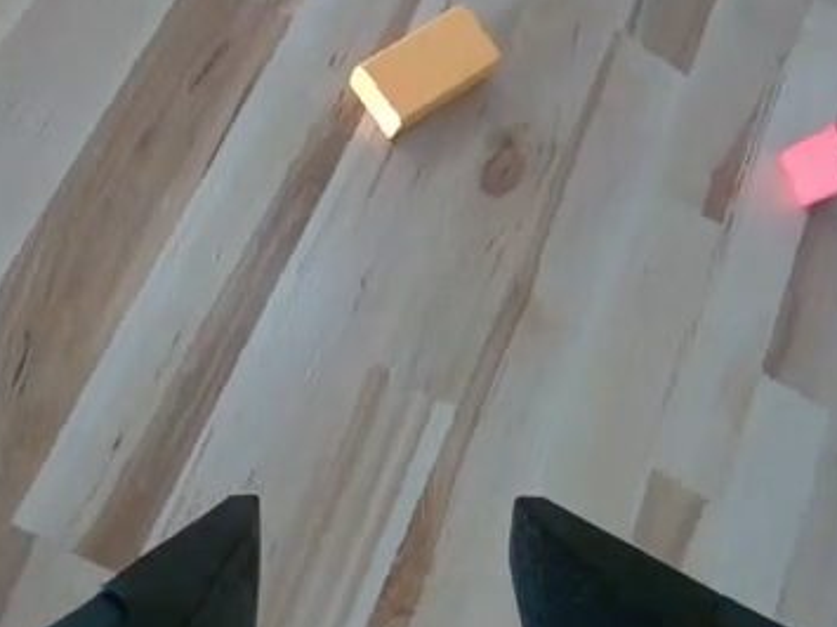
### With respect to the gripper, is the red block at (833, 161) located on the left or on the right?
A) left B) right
B) right

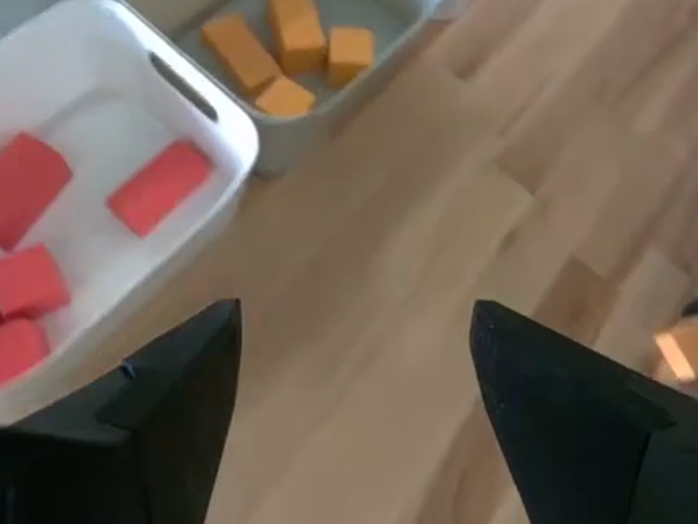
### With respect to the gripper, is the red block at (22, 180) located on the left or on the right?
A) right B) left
B) left

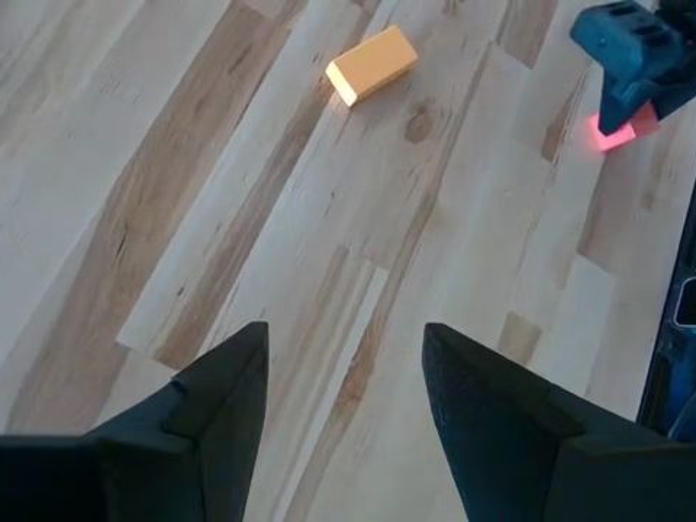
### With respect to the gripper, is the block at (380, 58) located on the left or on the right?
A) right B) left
A) right

